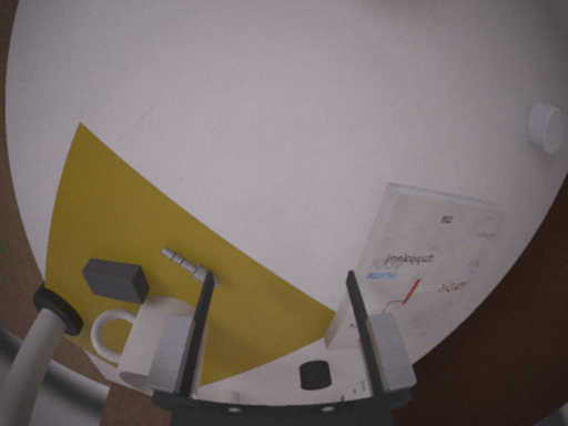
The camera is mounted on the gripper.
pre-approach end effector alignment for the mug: 5 inches to the left, 2 inches down
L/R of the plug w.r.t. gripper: left
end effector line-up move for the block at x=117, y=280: 5 inches to the left, 1 inch down
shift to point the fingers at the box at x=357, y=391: 5 inches to the right, 14 inches down
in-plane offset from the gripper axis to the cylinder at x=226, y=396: 4 inches to the left, 13 inches down
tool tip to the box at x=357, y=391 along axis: 1 inch
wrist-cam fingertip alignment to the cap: 2 inches to the right, 8 inches down
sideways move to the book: 4 inches to the right
